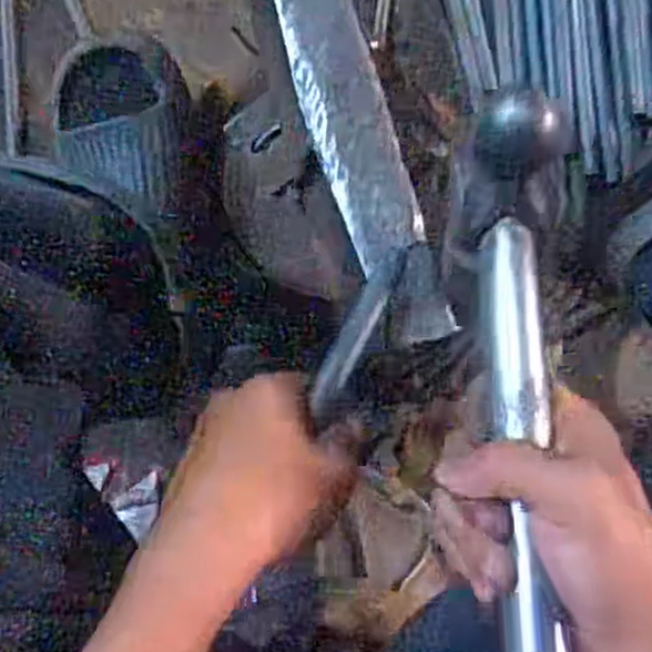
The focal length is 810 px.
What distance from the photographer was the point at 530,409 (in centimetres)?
33.7

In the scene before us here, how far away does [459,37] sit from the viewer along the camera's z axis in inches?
31.71

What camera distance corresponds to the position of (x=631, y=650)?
1.012 ft

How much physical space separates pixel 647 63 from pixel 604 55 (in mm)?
39

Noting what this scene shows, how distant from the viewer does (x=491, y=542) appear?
0.322m

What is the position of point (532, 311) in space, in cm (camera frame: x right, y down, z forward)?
(8.7, -0.6, 34.8)

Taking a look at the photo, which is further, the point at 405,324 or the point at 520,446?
the point at 405,324

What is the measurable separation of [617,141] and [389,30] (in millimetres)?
243

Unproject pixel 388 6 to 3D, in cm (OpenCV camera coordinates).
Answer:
(6.1, -31.4, 80.8)

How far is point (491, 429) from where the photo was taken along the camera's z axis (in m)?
0.341

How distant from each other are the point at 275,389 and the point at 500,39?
0.563 meters

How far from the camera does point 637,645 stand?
0.307 meters

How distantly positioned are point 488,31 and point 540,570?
0.624m

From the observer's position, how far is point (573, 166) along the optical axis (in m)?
0.807

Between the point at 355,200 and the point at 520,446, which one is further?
the point at 355,200

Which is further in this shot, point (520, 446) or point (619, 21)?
point (619, 21)

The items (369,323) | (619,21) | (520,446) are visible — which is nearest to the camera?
(520,446)

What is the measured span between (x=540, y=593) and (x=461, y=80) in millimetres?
597

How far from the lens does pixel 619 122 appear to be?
79.0 centimetres

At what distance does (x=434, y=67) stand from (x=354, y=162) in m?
0.401

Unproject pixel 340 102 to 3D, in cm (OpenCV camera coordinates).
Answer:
(0.8, -12.4, 45.6)

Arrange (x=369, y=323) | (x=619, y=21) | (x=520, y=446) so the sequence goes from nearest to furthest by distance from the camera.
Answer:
(x=520, y=446), (x=369, y=323), (x=619, y=21)

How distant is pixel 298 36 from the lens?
459 millimetres
